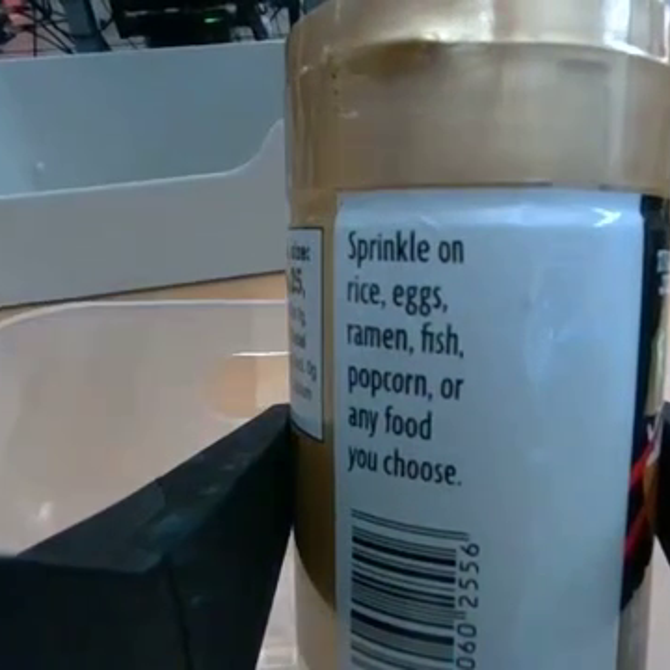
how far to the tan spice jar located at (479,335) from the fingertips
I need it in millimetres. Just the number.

43

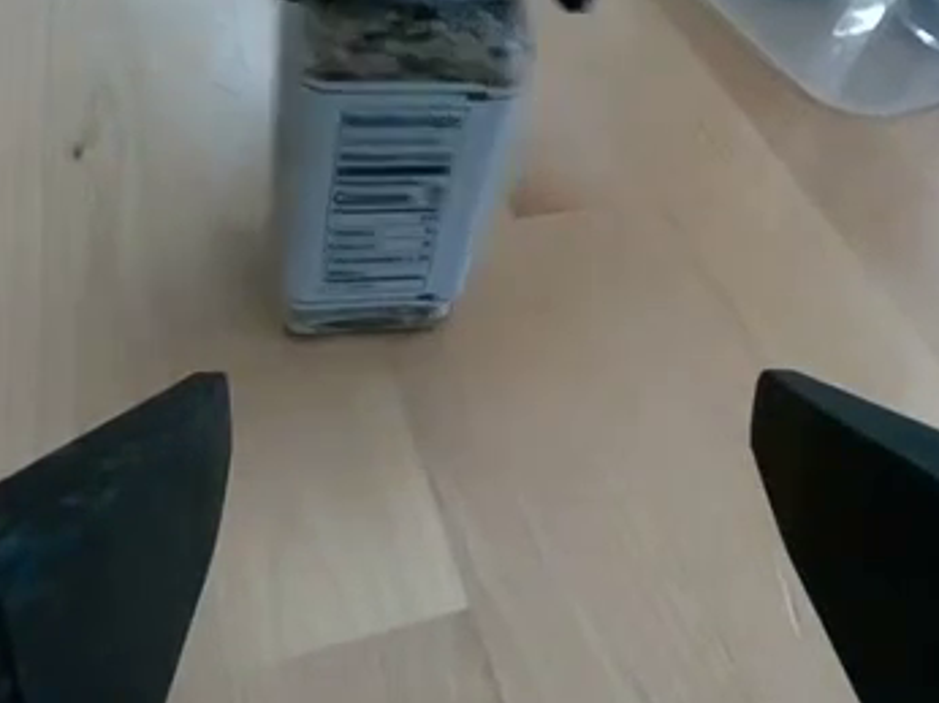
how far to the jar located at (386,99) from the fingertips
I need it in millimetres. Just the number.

77

